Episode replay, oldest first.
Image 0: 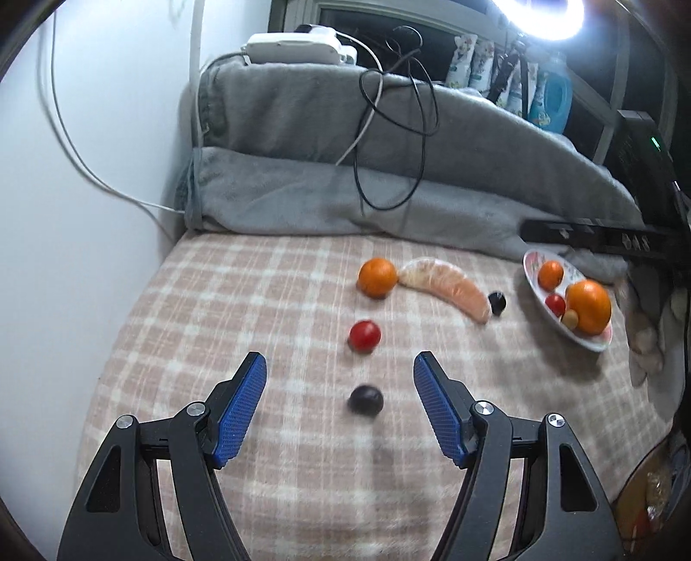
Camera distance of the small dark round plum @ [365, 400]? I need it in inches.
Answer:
6.5 inches.
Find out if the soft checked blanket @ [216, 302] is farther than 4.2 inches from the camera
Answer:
Yes.
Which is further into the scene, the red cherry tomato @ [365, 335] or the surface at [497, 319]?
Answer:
The surface at [497, 319].
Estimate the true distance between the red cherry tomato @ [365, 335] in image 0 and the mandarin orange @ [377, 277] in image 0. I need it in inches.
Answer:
2.4 inches.
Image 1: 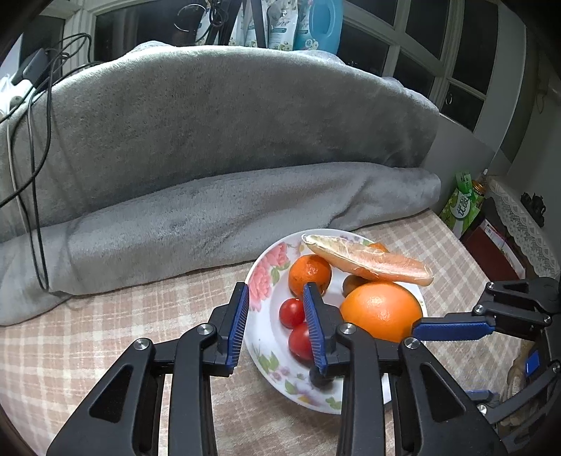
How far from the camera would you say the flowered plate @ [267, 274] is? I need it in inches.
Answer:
7.6 inches.
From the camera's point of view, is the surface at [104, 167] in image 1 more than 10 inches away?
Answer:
No.
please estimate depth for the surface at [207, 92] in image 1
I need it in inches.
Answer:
5.8 inches.
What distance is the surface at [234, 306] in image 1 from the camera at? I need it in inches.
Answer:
3.9 inches.
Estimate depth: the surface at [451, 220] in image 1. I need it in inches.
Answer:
21.3 inches.
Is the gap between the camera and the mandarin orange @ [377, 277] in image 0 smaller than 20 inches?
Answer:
Yes.
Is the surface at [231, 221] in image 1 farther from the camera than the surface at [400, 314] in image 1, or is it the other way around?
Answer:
The surface at [231, 221] in image 1.
